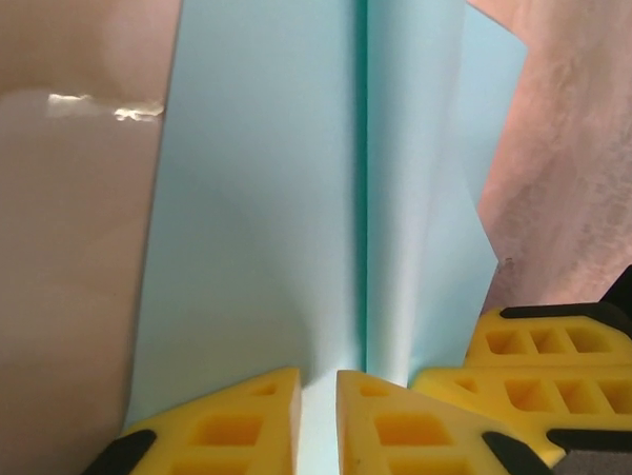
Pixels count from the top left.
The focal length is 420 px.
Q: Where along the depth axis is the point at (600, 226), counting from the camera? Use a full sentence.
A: Looking through the camera, the point at (600, 226) is about 237 mm away.
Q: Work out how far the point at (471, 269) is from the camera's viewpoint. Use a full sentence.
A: Along the camera's viewing axis, the point at (471, 269) is 116 mm out.
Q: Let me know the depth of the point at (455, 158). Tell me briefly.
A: The depth of the point at (455, 158) is 106 mm.
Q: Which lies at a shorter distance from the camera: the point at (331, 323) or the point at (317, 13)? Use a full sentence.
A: Out of the point at (331, 323) and the point at (317, 13), closest to the camera is the point at (317, 13).
